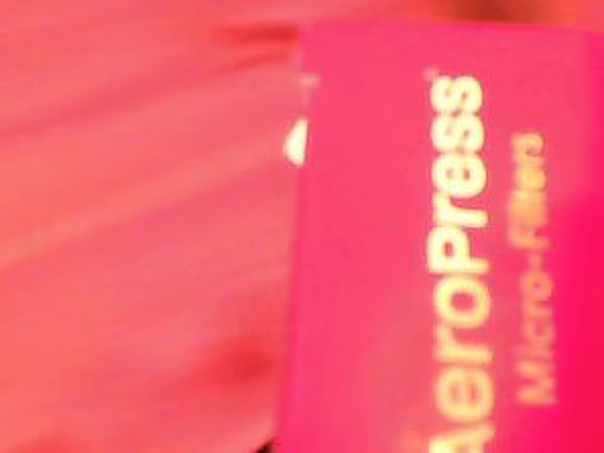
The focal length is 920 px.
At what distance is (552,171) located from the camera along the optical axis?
9.0cm

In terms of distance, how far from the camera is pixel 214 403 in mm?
311

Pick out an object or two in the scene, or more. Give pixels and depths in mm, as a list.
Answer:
- carton (470, 326): 83 mm

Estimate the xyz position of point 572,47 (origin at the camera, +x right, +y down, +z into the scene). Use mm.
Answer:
(29, -19, 96)

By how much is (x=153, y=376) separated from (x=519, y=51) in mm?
242

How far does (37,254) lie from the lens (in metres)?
0.344

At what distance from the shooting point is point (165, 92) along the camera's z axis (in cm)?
39.0

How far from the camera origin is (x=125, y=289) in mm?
336

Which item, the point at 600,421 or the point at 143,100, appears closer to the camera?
the point at 600,421

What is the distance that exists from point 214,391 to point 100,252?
7.0 centimetres

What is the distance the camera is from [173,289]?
336 mm

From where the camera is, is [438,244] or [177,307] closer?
[438,244]

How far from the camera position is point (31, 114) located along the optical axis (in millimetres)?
382

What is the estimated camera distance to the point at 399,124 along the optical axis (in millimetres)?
93

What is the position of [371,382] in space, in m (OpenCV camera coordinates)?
(0.006, 0.014, 0.082)

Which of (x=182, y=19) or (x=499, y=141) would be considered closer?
(x=499, y=141)

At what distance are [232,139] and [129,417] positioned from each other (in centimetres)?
12.1

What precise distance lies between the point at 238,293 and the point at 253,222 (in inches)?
1.24
